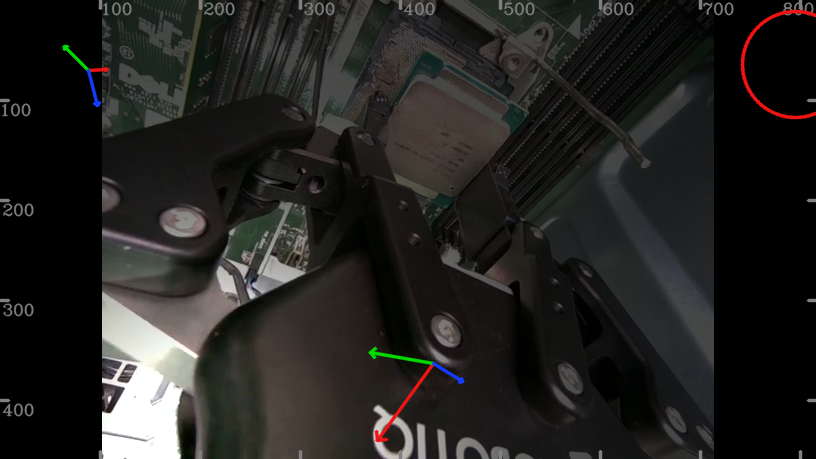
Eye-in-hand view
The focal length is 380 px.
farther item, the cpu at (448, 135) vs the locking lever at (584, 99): cpu
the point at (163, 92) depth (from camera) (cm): 16
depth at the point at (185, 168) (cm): 7
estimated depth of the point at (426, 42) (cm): 14
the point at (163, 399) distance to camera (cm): 18
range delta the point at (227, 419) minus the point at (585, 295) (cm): -7
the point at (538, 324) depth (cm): 8
